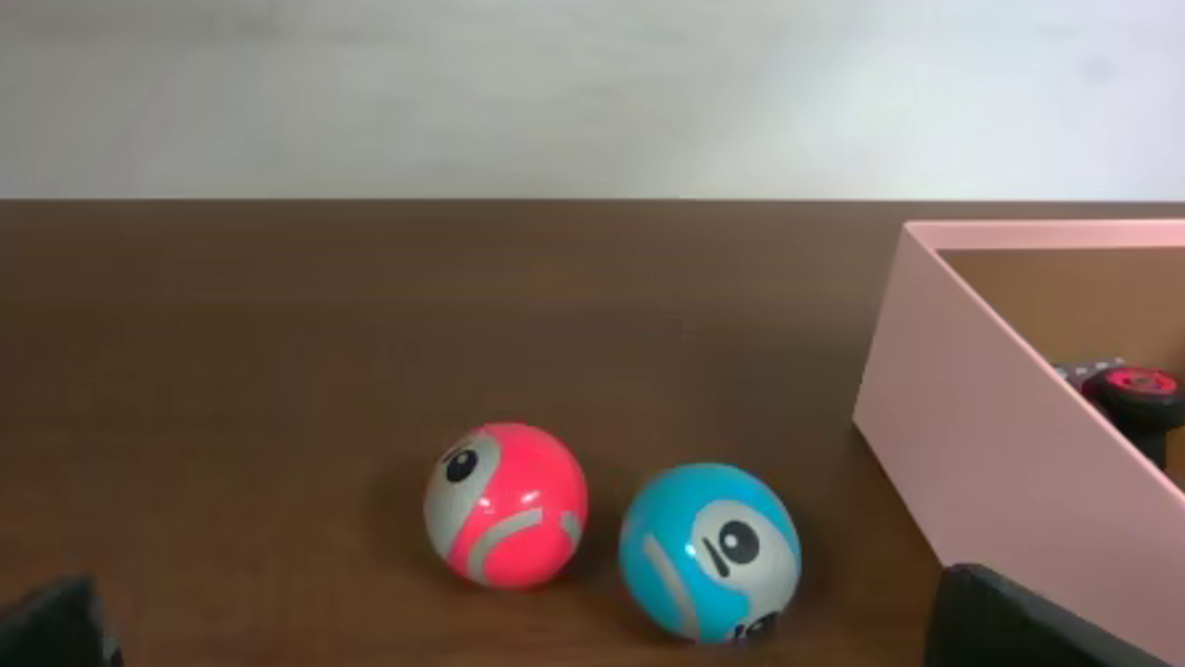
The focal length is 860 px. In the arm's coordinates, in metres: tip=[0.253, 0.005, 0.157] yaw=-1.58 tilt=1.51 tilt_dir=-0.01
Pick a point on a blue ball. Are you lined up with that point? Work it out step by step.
Blue ball: at (712, 549)
Spot straight below the gripper: below the picture
Gap right in the picture: about 0.060 m
Gap up in the picture: about 0.130 m
Picture right, in the arm's axes = (cos(yaw), sin(yaw)) = (cos(-1.58), sin(-1.58)) = (-0.009, -1.000)
Picture up, in the arm's axes = (-sin(yaw), cos(yaw)) = (1.000, -0.009)
Move = gap right * picture right + gap up * picture up = 0.060 * (-0.009, -1.000) + 0.130 * (1.000, -0.009) = (0.129, -0.061) m
New position = tip + move = (0.253, 0.005) + (0.129, -0.061) = (0.382, -0.056) m
Distance to move = sqrt(0.129^2 + (-0.061)^2) = 0.143 m
Lined up (within 0.02 m)? 0.143 >= 0.02, so no
